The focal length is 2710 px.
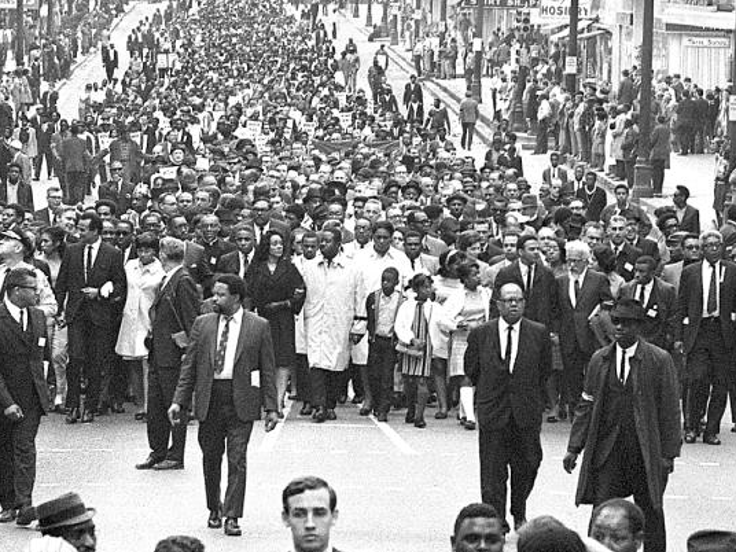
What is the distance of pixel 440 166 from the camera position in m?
35.1

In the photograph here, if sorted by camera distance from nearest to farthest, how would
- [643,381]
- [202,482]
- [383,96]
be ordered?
1. [643,381]
2. [202,482]
3. [383,96]

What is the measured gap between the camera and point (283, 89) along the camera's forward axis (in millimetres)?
59899

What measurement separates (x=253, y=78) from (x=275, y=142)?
24350mm

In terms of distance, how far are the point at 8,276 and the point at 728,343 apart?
19.4ft

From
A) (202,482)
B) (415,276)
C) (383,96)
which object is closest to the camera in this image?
(202,482)

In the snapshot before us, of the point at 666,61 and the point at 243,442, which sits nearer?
the point at 243,442

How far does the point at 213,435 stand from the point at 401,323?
5.15 meters

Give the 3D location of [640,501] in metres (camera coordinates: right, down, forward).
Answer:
(1.36, 1.13, 13.54)

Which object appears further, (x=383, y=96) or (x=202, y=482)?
(x=383, y=96)

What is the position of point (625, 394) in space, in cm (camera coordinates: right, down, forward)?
(128, 59, 1350)

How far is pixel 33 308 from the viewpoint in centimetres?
1573

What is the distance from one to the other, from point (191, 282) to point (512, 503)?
169 inches

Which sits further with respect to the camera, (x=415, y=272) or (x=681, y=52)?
(x=681, y=52)

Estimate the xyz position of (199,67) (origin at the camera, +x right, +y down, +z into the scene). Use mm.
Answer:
(-4441, -5492, 71608)

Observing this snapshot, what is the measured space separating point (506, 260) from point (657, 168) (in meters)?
22.1

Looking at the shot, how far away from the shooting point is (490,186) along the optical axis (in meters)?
31.0

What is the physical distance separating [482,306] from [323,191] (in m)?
7.82

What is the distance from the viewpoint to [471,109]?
5273 cm

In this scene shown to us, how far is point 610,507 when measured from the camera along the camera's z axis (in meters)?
9.10

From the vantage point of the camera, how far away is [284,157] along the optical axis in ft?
127

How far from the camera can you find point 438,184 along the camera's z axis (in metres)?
32.3

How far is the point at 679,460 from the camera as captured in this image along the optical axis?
18446 millimetres
